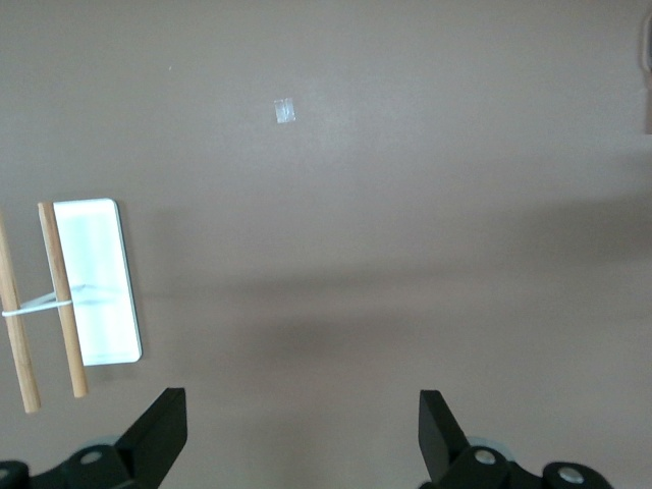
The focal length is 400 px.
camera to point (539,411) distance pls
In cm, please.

It's about 60.3 centimeters away.

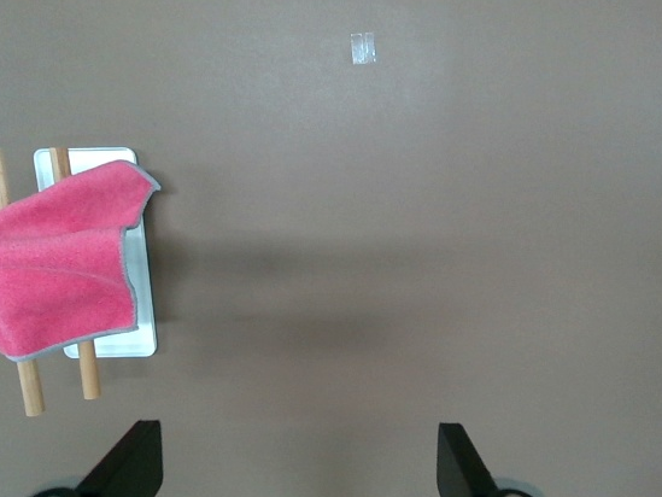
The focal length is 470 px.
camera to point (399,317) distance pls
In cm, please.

It's about 55.4 centimeters away.

